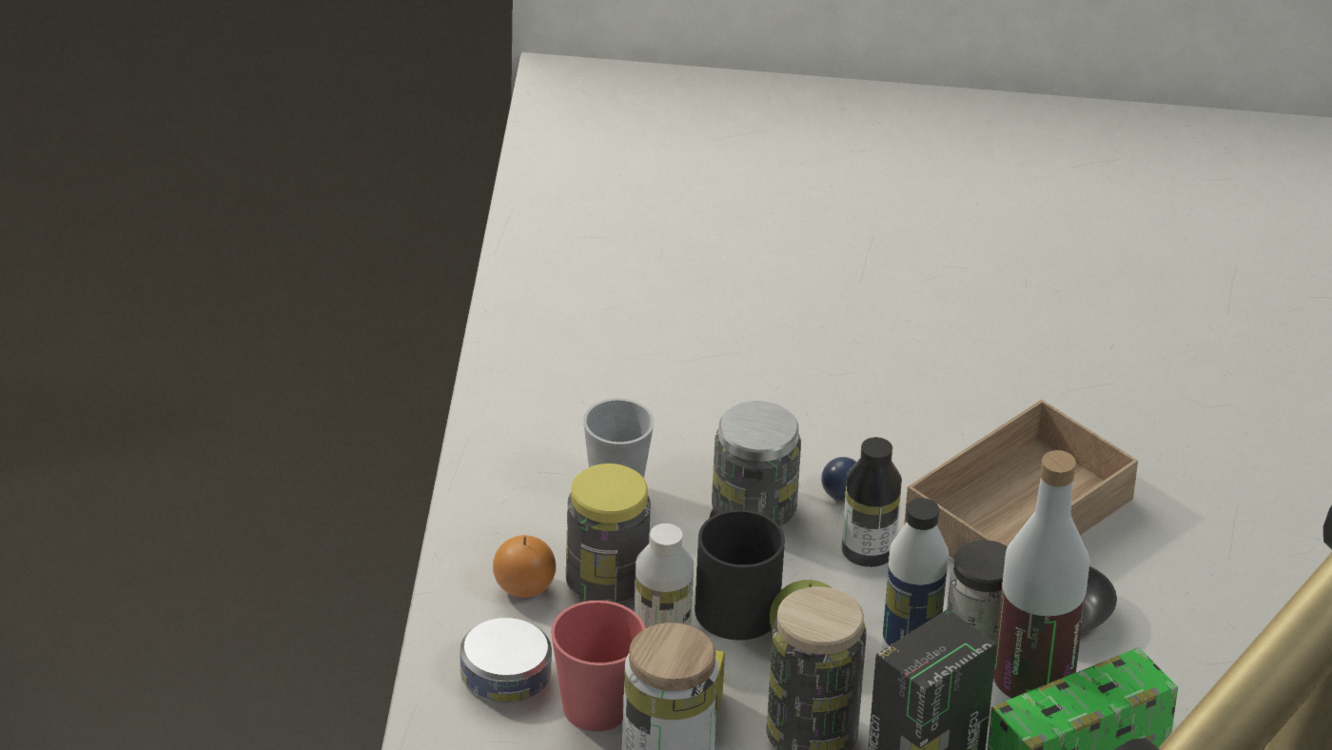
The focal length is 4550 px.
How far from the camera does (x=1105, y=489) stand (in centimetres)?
440.1

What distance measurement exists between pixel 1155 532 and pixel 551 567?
23.52 inches

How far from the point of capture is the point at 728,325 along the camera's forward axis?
4.64 metres

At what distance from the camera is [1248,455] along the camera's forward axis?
451.0 cm

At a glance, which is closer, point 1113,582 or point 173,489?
point 1113,582

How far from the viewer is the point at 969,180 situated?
4844 millimetres

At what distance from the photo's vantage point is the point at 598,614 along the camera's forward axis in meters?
4.18

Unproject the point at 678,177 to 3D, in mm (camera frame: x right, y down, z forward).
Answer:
(14, -210, 4831)

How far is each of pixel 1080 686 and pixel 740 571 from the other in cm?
33.9

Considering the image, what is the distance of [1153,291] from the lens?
185.33 inches

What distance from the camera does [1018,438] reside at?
4.49 metres

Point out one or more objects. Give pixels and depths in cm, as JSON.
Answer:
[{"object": "bottle", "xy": [871, 504], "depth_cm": 431.4}, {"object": "can", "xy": [505, 660], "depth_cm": 419.6}]

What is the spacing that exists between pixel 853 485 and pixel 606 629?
0.30m

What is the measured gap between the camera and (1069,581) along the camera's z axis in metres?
4.08

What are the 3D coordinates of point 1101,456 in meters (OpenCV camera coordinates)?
(0.426, 0.080, 4.455)

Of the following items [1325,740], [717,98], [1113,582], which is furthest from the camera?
[717,98]

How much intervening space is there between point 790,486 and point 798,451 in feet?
0.12

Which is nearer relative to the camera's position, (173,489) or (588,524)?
(588,524)
